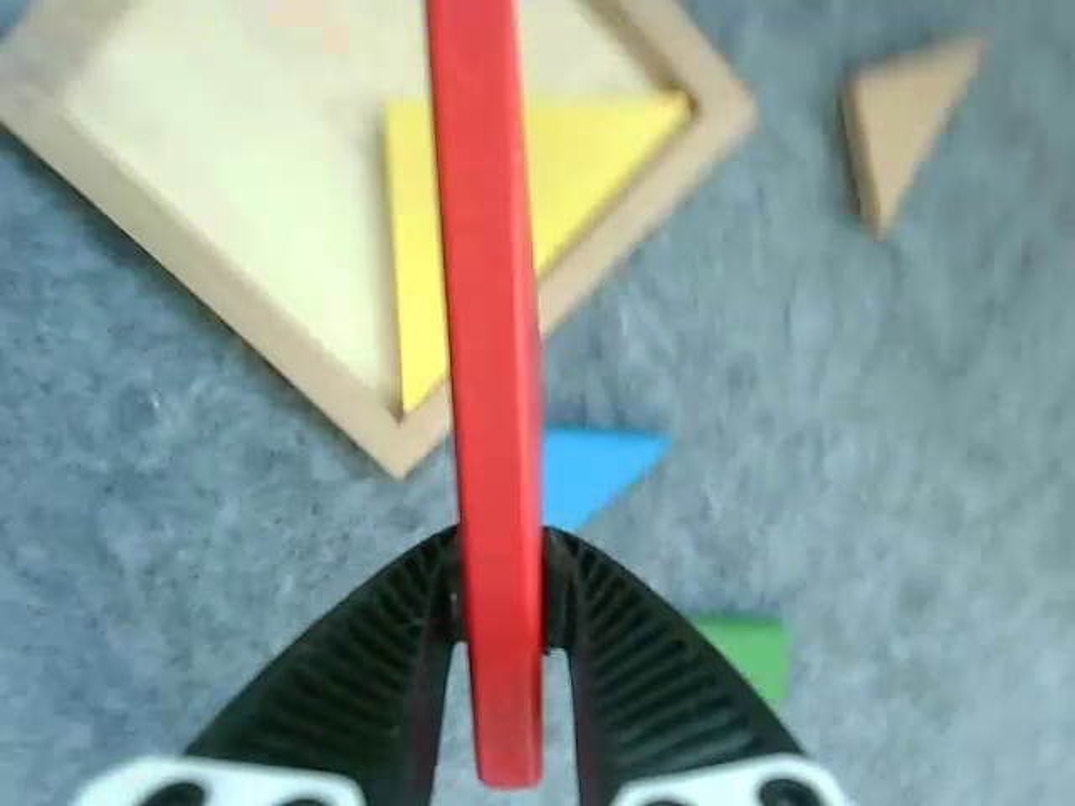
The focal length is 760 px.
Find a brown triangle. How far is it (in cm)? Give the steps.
Location: (906, 113)
Opposite edges: (844, 91), (935, 142)
Size in the image = √((935 - 844)² + (142 - 91)²) = 104 px
Physical size ≈ 2.6 cm
Depth = focal length × physical size / size in the image = 760 × 2.6 / 104 = 19.0 cm
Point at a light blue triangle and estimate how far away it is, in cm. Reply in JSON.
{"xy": [590, 469], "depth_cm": 18.8}
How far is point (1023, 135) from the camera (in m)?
0.19
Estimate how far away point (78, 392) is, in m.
0.18
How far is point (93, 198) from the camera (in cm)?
16.4
